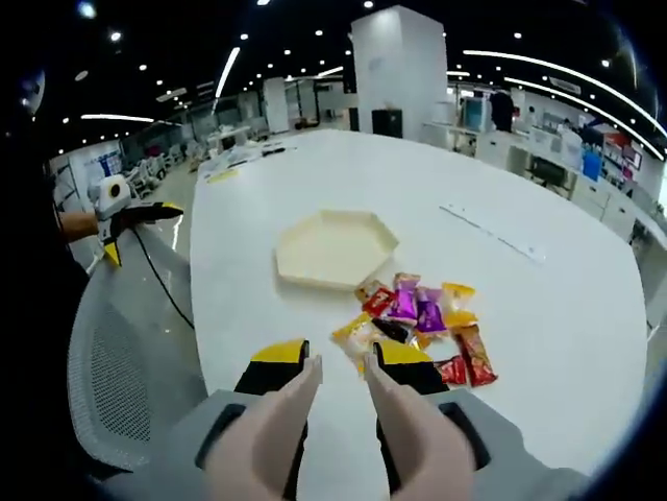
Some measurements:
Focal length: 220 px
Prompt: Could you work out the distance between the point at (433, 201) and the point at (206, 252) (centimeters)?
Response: About 55.6 centimetres.

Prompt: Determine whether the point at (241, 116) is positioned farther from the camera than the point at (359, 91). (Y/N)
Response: Y.

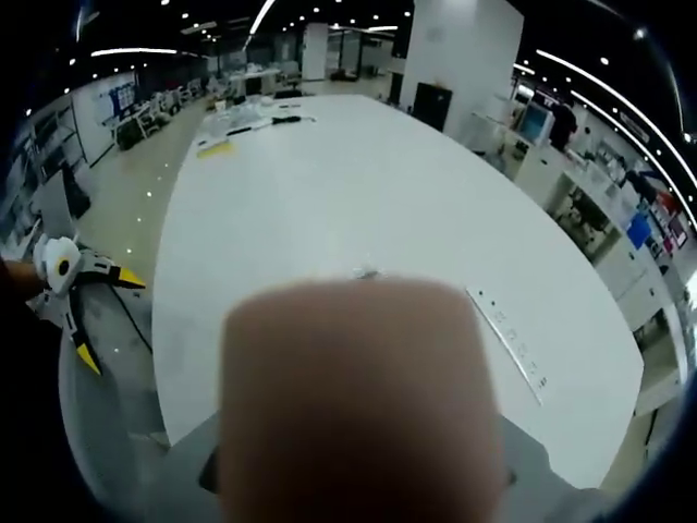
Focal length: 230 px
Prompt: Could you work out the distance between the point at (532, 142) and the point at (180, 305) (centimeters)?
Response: About 251.2 centimetres.

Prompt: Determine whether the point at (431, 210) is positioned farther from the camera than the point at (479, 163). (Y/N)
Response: N.

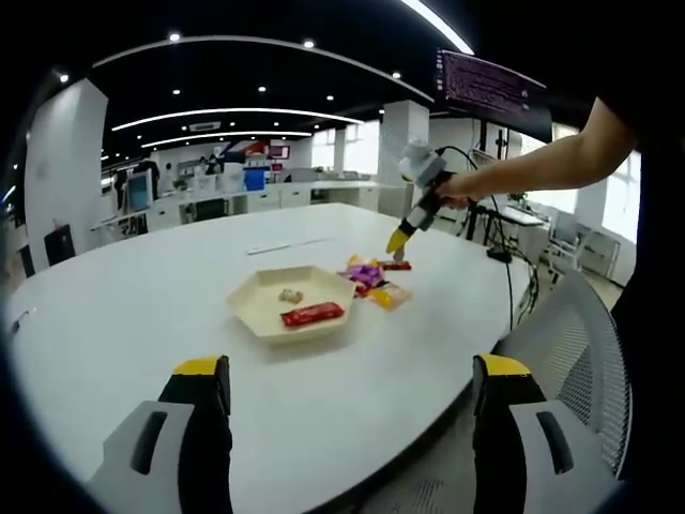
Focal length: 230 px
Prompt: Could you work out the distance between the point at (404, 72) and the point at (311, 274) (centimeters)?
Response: About 395.7 centimetres.

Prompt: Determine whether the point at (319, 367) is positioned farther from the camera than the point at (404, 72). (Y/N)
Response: N.

